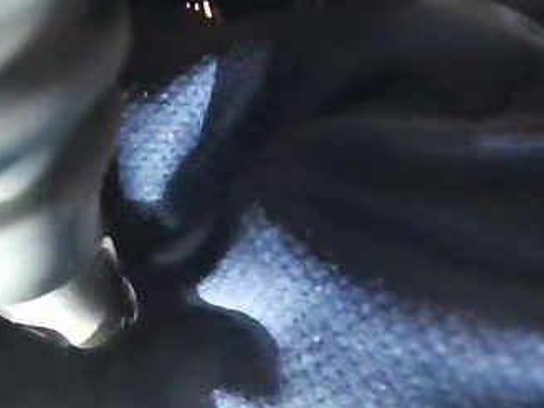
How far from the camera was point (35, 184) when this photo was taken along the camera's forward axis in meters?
0.054

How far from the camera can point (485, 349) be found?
0.209ft

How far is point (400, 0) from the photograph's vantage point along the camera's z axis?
8.7 cm

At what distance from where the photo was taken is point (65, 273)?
6.5cm

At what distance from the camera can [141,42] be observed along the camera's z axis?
0.080 meters

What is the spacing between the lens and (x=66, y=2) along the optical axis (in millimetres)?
48

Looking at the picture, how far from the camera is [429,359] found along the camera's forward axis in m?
0.064

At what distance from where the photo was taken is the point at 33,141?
5.1 centimetres

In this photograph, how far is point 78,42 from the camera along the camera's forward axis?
51 millimetres
